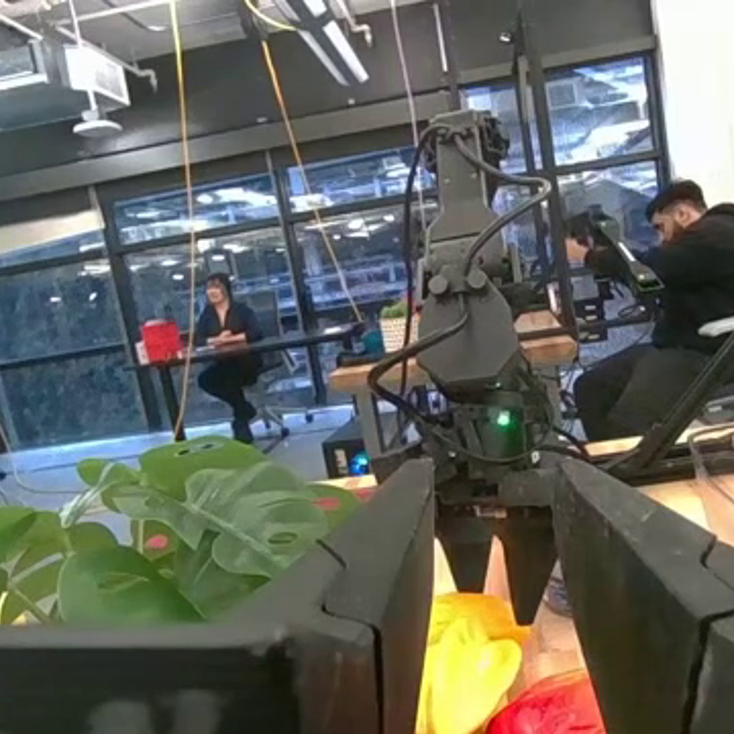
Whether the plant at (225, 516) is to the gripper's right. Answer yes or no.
No.
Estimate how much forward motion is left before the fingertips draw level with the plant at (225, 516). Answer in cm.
10.1 centimetres.
